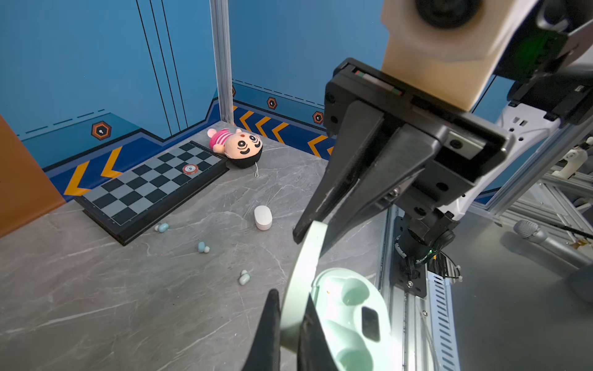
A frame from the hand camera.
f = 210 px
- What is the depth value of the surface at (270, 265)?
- Around 43.7cm
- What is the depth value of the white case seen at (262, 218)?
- Around 49.4cm
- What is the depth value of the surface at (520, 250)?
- Around 54.9cm
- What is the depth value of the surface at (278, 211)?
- Around 54.9cm
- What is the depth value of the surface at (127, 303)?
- Around 35.7cm
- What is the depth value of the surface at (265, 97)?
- Around 81.8cm
